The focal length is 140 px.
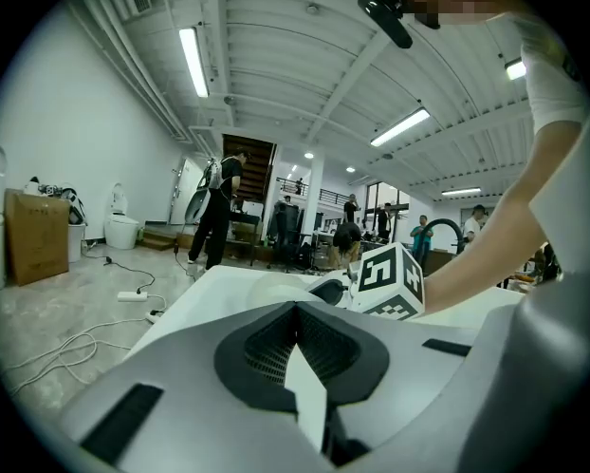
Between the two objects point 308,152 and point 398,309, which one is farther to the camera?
point 308,152

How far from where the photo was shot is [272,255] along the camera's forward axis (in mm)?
2725

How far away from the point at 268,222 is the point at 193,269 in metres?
1.79

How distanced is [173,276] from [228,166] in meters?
1.35

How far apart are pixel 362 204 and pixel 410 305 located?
20.252 feet

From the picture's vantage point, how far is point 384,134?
176.9 centimetres

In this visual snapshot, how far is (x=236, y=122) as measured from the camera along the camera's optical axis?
2337mm

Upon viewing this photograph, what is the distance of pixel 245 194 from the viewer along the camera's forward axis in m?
4.17

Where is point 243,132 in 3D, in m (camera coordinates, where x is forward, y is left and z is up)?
(2.452, 1.068, 2.147)

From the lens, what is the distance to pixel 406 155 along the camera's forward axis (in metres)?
2.23

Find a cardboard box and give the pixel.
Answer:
(35, 236)

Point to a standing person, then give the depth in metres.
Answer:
[217,213], 1.487 metres

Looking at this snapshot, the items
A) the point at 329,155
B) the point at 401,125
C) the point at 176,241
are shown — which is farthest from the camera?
the point at 329,155

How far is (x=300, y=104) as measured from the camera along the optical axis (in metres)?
1.84

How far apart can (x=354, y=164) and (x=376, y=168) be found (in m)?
0.73

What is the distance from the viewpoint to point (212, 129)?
2.26m

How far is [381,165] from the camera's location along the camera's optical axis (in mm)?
3162

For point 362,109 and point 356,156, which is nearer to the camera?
point 362,109

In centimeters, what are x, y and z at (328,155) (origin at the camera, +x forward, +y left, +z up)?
(301.5, -79.3, 189.1)
